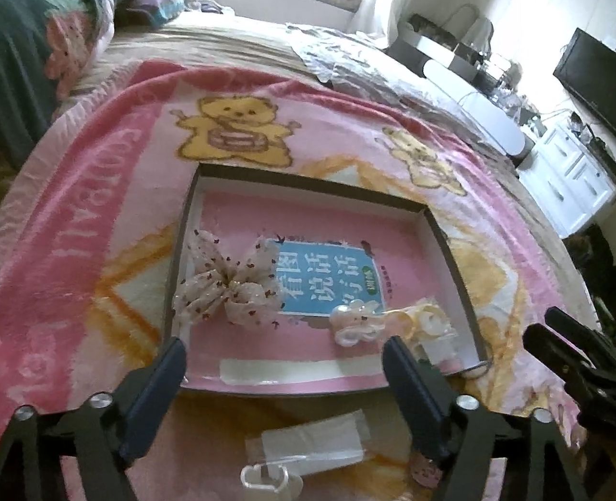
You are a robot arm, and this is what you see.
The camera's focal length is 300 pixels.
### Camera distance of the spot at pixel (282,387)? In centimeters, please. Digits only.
21.2

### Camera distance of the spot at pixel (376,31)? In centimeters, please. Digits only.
210.0

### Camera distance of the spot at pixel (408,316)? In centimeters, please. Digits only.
27.3

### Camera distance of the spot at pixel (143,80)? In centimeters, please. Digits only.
40.9

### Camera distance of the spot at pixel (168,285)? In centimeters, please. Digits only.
19.7

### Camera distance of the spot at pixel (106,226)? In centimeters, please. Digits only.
24.8

